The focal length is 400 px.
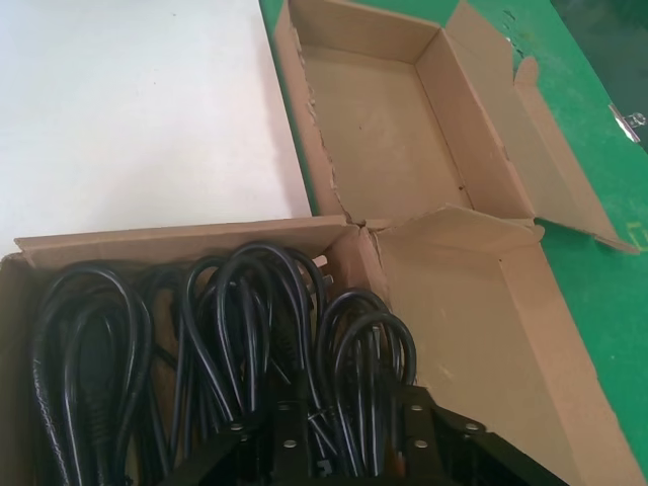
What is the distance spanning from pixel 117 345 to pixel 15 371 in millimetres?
40

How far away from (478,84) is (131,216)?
349 mm

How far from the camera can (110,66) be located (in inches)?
11.73

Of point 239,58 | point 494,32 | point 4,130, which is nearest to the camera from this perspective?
point 4,130

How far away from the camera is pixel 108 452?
16.6 cm

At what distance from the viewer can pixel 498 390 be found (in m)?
0.284

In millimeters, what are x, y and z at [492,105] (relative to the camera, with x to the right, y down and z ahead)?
(168, -140, 398)

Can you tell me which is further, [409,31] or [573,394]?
[409,31]

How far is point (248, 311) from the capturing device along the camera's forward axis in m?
0.212

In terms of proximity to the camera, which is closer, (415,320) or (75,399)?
(75,399)

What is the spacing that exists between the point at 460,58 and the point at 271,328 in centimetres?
34.2

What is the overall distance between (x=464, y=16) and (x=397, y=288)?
34.7cm

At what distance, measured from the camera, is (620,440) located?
30.5cm

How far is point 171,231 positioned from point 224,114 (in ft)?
0.498

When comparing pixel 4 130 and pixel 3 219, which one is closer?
pixel 3 219

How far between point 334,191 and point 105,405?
181 millimetres

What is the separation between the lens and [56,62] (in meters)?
0.281

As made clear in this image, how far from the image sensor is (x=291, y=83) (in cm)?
34.0

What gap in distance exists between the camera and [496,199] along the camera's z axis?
0.359 meters

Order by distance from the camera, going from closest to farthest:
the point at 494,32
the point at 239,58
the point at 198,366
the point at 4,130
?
the point at 198,366 < the point at 4,130 < the point at 239,58 < the point at 494,32

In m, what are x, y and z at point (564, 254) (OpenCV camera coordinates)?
(0.247, 0.010, 0.407)

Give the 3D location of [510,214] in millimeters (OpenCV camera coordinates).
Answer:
(163, -27, 347)

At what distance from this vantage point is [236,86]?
33.7cm
